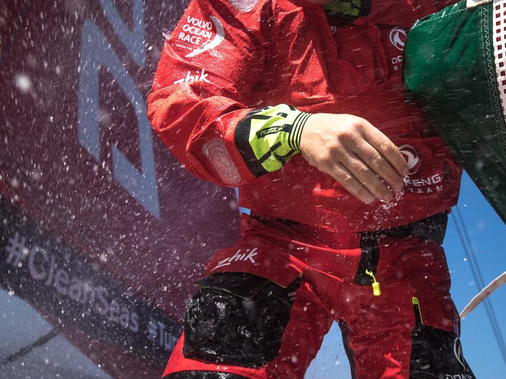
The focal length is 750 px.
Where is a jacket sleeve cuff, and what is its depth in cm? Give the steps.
Pixel: (270, 137)
Endpoints: (244, 162), (301, 110)
Size in pixels = √((301 - 244)² + (162 - 110)²) = 77 px
True size ≈ 11.5 cm
Depth = focal length · true size / size in pixels = 750 · 11.5 / 77 = 112.0 cm
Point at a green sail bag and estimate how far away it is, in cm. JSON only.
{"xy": [494, 100], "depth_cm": 107.9}
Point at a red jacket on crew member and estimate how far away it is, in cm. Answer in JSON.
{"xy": [306, 76], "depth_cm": 134.1}
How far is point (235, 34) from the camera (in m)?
1.330
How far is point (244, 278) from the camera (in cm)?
126.9
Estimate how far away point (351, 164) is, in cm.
99.8
